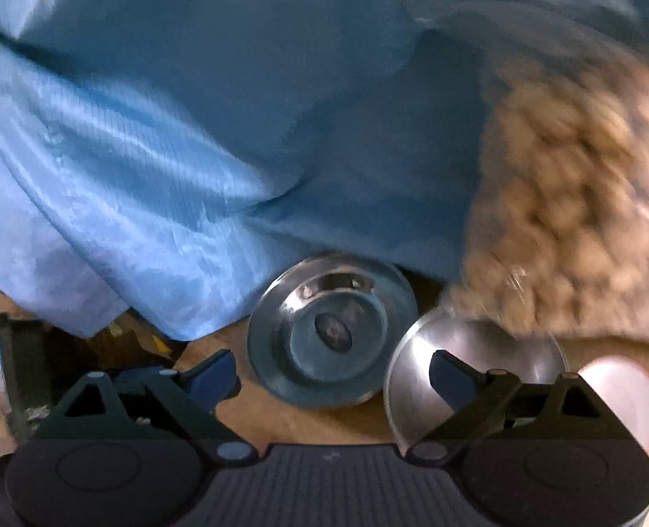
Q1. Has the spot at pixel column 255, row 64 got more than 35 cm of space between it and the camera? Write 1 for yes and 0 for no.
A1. 0

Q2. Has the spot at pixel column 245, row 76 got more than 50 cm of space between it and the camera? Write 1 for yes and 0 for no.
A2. 0

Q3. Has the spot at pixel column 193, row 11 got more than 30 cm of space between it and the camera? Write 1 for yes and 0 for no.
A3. 0

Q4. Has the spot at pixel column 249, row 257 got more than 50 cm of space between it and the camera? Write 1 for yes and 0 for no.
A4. 0

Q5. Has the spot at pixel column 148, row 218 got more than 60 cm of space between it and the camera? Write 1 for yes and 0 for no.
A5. 0

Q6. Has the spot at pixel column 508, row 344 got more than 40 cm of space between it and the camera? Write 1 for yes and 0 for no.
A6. 0

